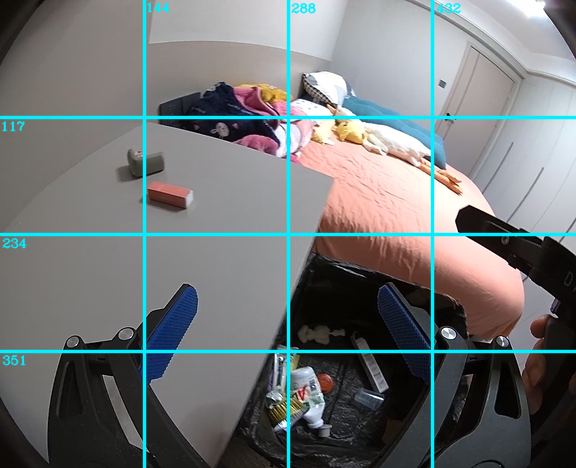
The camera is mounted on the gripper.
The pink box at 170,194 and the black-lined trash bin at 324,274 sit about 28.2 centimeters from each other.
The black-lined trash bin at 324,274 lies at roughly 38.8 centimeters from the camera.
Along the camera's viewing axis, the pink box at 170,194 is 26.2 centimeters out.
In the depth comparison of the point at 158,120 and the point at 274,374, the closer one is the point at 274,374.
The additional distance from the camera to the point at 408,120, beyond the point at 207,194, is 139.3 centimeters.
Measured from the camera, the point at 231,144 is 41.9 centimeters away.
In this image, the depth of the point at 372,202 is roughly 91.4 centimeters.
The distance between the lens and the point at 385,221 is 85.6 centimeters.
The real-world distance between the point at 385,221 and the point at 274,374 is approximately 72.0 centimeters.
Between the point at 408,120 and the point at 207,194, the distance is 210.2 centimeters.
